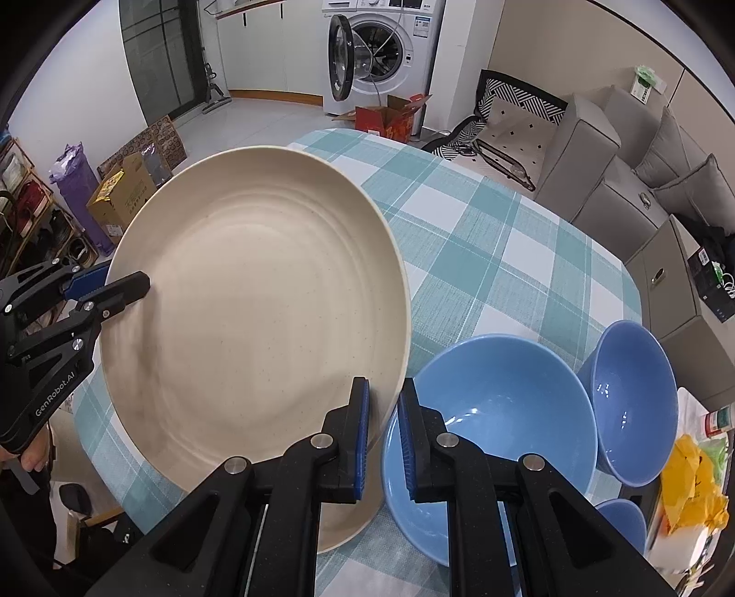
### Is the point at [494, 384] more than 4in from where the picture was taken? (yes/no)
Yes.

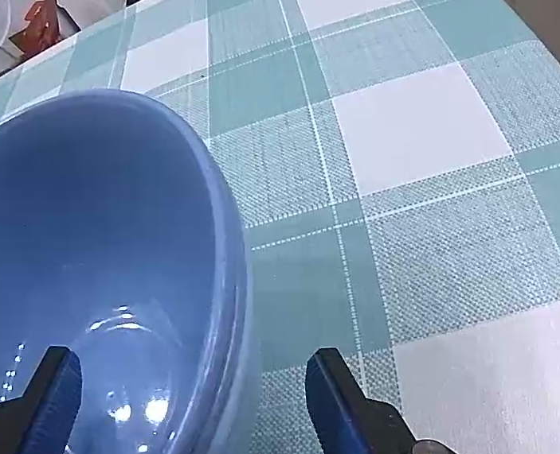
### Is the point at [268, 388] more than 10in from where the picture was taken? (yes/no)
No.

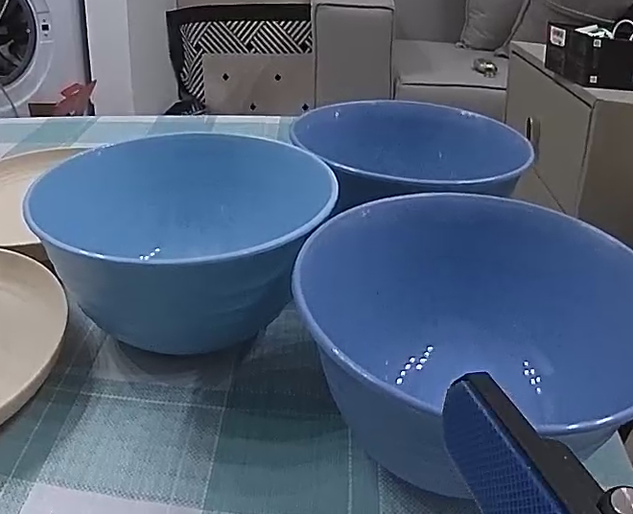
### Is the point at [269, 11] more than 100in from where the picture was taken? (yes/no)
No.

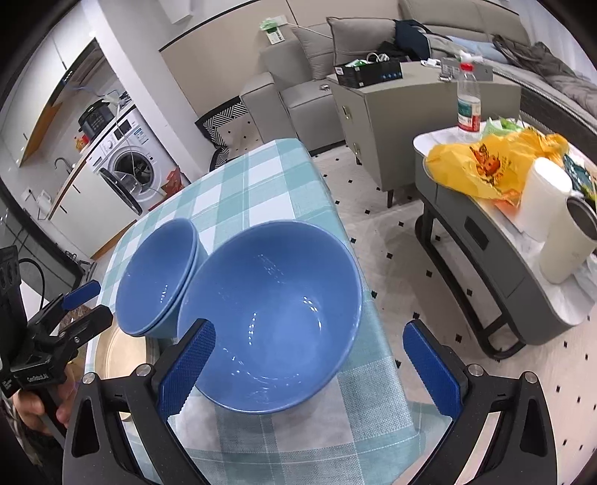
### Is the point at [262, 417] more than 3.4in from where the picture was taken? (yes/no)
Yes.

